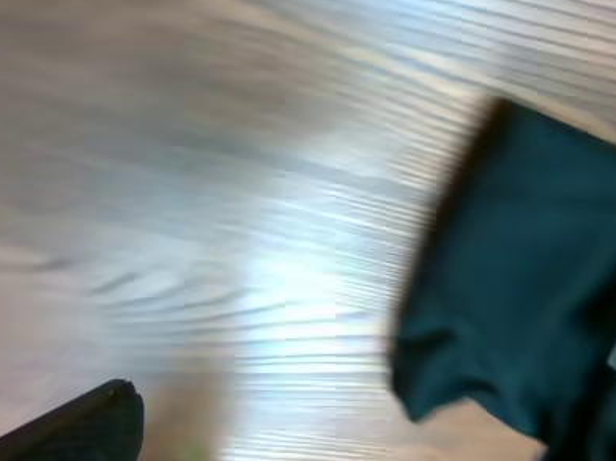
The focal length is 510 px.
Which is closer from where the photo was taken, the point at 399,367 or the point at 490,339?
the point at 490,339

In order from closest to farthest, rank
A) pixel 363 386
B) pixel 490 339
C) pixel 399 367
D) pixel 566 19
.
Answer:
pixel 566 19
pixel 490 339
pixel 399 367
pixel 363 386

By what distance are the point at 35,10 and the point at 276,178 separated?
0.13m

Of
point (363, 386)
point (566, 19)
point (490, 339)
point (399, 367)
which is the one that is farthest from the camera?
point (363, 386)

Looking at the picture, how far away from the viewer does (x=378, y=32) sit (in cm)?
25.0

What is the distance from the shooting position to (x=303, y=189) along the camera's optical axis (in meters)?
0.29

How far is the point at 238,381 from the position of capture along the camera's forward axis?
0.36 m

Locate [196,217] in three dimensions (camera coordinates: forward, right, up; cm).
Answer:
(29.7, -6.0, 0.7)

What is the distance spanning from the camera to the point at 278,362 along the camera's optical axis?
351 millimetres

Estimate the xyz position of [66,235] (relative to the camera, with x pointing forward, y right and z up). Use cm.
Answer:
(30.0, -12.9, -0.3)

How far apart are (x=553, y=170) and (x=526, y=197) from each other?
0.067 feet

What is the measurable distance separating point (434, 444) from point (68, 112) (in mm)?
343

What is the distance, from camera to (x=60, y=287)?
0.32 m

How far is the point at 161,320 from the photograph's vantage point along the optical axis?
0.33 m

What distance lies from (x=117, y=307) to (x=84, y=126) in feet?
0.36

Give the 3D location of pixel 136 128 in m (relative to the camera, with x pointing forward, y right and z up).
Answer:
(0.272, -0.084, 0.051)

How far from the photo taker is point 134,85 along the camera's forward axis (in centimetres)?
26.2

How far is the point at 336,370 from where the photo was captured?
0.36 meters

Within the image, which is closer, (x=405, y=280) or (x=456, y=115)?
(x=456, y=115)

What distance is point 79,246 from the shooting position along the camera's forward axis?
0.30 m

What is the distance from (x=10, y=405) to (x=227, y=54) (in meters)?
0.27

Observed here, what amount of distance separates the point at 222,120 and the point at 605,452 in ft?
1.03

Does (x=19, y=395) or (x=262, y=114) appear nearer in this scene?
(x=262, y=114)
